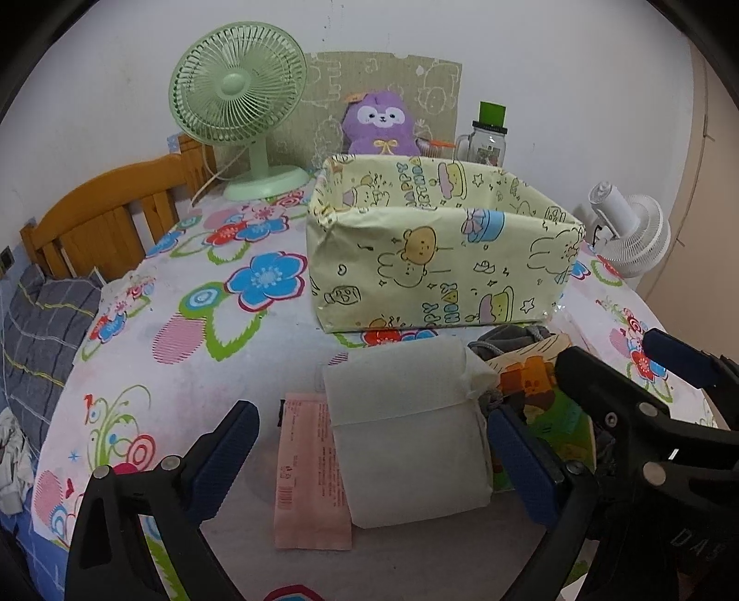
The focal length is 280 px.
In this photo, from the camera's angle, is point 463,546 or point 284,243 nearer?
point 463,546

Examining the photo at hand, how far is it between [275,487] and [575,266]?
0.410 metres

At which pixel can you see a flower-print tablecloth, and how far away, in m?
[194,333], 0.209 m

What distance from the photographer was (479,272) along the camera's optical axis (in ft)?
0.580

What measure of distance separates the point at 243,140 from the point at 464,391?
1.518 feet

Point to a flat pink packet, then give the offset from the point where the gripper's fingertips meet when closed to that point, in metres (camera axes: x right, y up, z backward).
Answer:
(306,471), offset (-0.034, -0.042, -0.001)

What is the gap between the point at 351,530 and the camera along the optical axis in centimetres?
11.7

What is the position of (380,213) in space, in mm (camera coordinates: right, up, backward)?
(4, 57, -141)

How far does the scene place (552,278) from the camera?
18.7 centimetres

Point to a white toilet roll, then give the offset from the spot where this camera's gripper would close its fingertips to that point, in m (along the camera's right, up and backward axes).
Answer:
[407, 435], offset (0.015, -0.015, 0.012)

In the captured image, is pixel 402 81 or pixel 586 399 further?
pixel 402 81

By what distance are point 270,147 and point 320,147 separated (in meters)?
0.113

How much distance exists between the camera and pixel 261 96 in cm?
29.0

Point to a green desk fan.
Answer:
[238, 93]

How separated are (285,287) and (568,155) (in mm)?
830

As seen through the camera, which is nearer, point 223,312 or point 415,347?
point 415,347

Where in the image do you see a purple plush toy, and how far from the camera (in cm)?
(380,124), 43.3 cm

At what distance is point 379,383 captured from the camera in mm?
127

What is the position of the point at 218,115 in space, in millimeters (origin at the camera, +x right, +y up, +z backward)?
(-225, 303, -286)

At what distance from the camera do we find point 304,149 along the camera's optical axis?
53.8cm

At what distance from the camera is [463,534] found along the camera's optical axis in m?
0.114

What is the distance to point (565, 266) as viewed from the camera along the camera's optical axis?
178 mm
